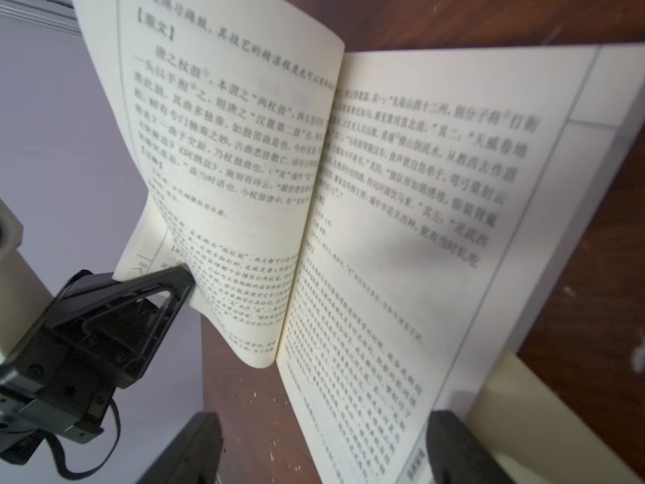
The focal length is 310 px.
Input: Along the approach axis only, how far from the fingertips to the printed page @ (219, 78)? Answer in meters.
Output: 0.060m in the pointing direction.
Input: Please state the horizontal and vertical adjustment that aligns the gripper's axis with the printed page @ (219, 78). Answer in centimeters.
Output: It's 3.3cm to the left and 8.9cm up.
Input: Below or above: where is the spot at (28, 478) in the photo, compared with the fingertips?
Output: In the photo, the spot at (28, 478) is below the fingertips.
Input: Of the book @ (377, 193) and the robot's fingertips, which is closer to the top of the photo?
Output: The book @ (377, 193) is nearer the top of the photo than the robot's fingertips.
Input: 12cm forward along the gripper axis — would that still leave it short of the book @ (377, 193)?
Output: no
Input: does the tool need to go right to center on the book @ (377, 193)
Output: yes
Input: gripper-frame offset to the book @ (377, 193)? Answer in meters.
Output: It's 0.028m to the right, 0.049m up and 0.061m forward.
